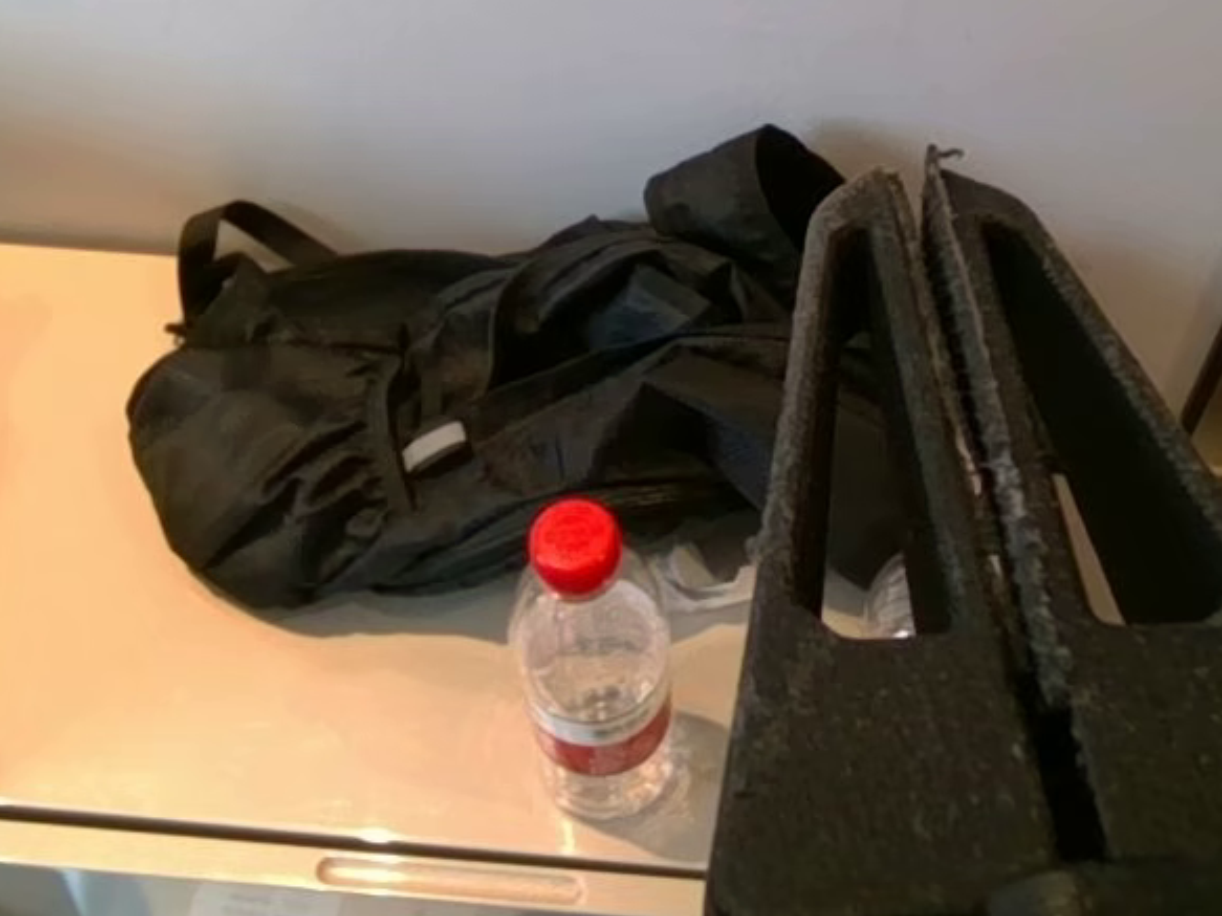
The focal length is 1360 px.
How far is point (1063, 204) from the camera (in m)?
0.782
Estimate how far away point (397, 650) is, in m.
0.701
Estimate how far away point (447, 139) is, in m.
0.791
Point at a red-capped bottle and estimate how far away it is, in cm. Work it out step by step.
Pixel: (587, 623)
Edges: (522, 676), (668, 639)
Size in pixels = √((668 - 522)² + (676 - 639)²) = 151 px
True size ≈ 6.0 cm
Depth = focal length · true size / size in pixels = 1360 · 6.0 / 151 = 54.0 cm
